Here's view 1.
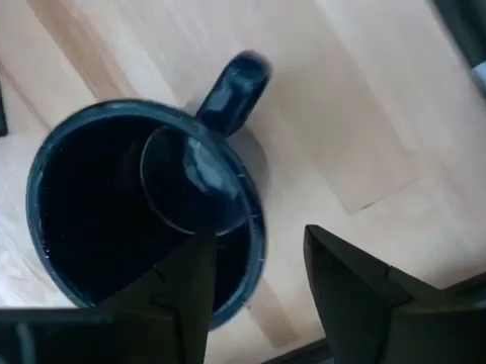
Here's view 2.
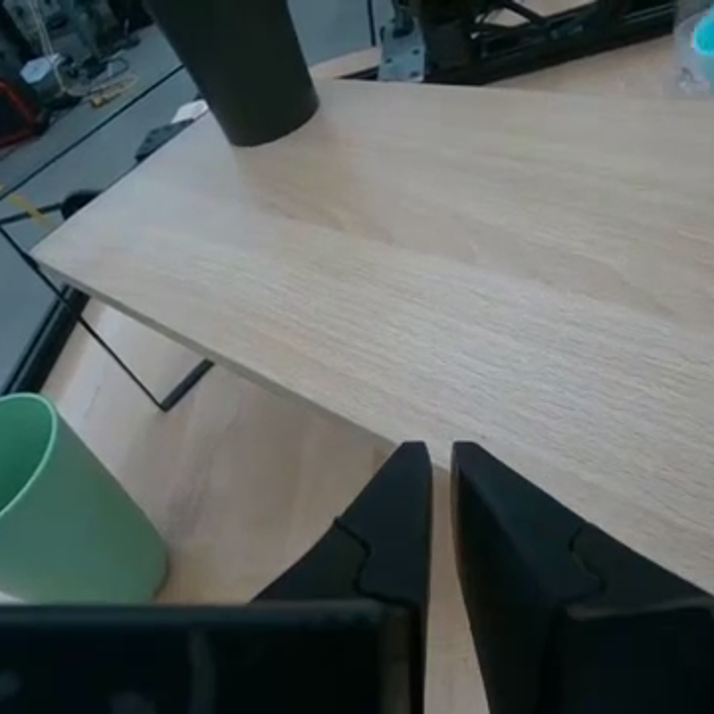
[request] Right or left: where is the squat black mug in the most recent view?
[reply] left
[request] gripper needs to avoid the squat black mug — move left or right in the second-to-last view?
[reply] right
